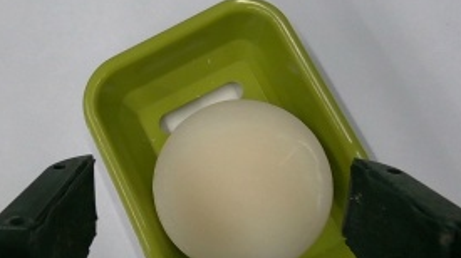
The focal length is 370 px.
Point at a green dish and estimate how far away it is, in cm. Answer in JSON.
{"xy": [235, 46], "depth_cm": 16.9}
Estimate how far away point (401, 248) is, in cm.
7.5
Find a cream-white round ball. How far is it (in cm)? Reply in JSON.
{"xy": [242, 180], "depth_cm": 13.0}
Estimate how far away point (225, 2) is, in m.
0.150
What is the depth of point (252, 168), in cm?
13.0
